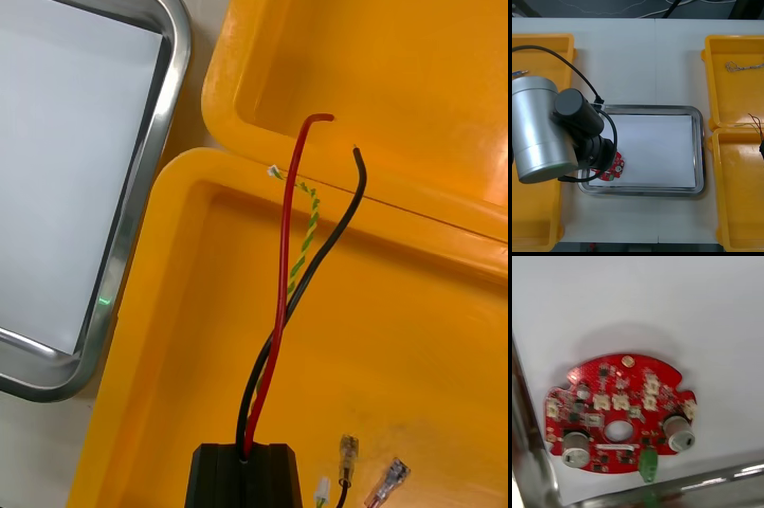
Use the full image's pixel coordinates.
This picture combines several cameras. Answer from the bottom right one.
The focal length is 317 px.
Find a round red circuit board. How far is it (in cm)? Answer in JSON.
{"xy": [606, 407], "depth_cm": 18.2}
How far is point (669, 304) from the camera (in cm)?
17.9
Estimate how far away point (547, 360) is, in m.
0.182
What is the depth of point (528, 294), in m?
0.168
